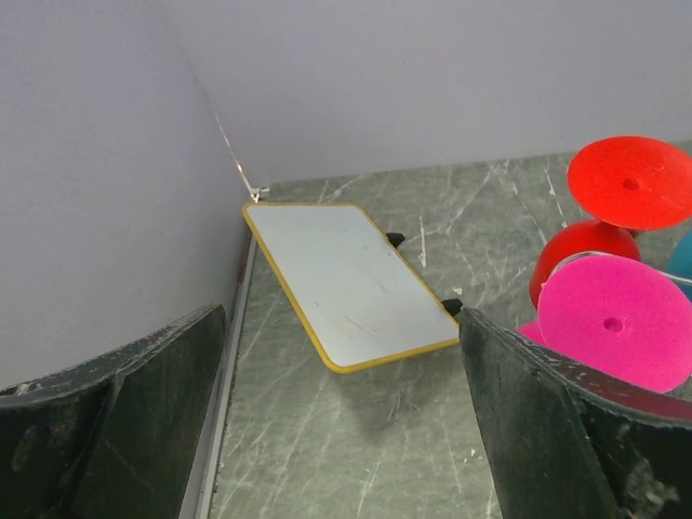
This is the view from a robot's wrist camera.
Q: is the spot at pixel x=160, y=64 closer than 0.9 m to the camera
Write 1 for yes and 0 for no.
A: 1
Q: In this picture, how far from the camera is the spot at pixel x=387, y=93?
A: It's about 0.665 m away.
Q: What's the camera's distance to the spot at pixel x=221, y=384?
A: That's 0.593 m.
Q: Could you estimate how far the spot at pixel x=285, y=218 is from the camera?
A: About 0.612 m.
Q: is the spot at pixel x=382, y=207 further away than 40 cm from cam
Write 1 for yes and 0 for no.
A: 1
